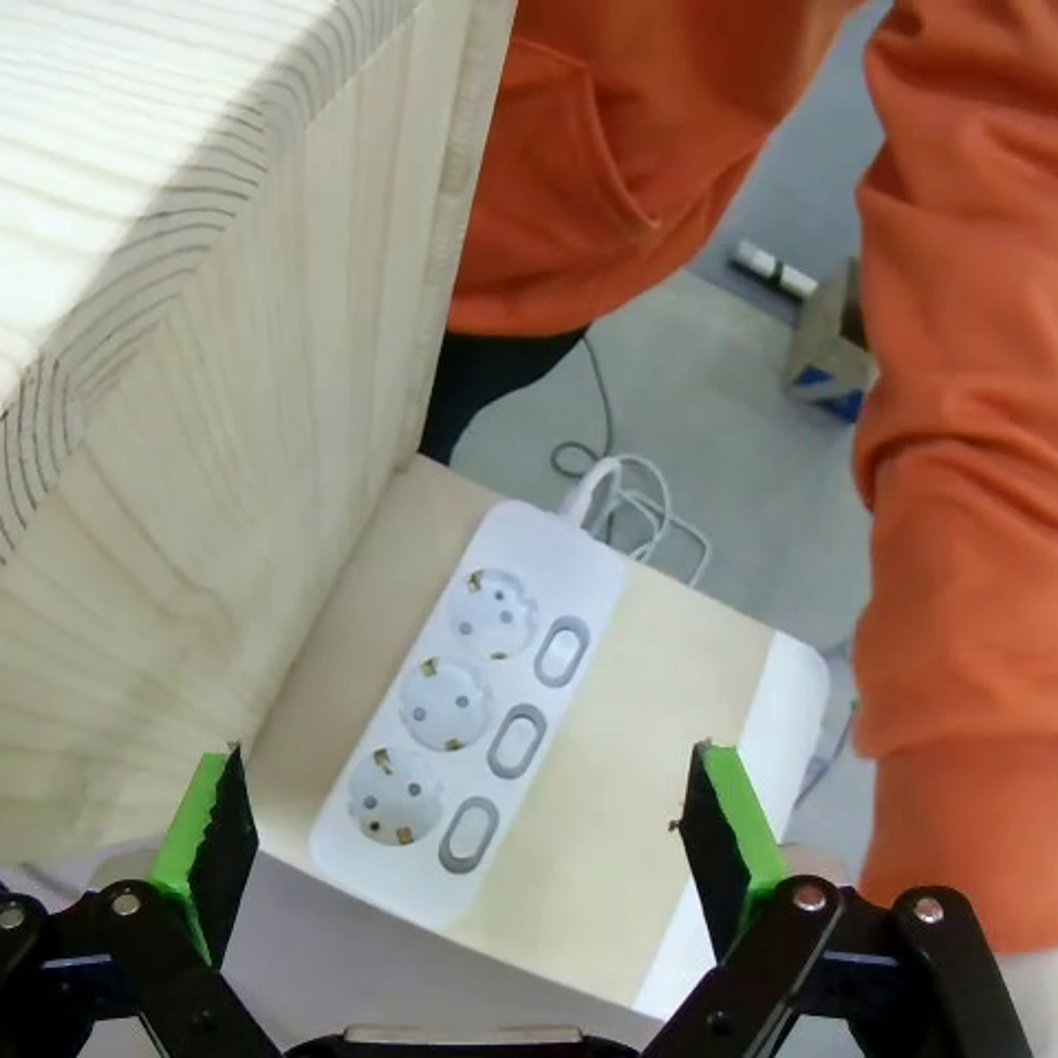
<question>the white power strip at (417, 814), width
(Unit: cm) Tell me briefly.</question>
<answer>The physical width of the white power strip at (417, 814) comes out to 6.9 cm.</answer>
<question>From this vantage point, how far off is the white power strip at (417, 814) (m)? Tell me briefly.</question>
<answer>The depth of the white power strip at (417, 814) is 0.301 m.</answer>
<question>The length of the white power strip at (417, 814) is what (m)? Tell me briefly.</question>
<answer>Judging from the image, the white power strip at (417, 814) is about 0.177 m long.</answer>
